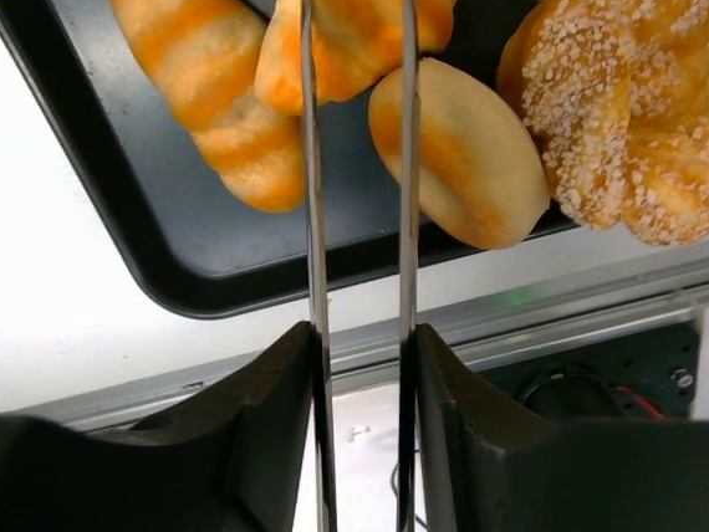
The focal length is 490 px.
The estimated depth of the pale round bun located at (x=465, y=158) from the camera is 19.0 centimetres.
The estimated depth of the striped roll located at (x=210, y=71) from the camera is 21.1 centimetres.
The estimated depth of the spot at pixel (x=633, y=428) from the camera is 3.2 centimetres.
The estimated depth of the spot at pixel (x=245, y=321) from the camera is 31.0 centimetres.
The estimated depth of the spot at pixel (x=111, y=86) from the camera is 24.6 centimetres.
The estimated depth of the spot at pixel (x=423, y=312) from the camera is 31.3 centimetres.
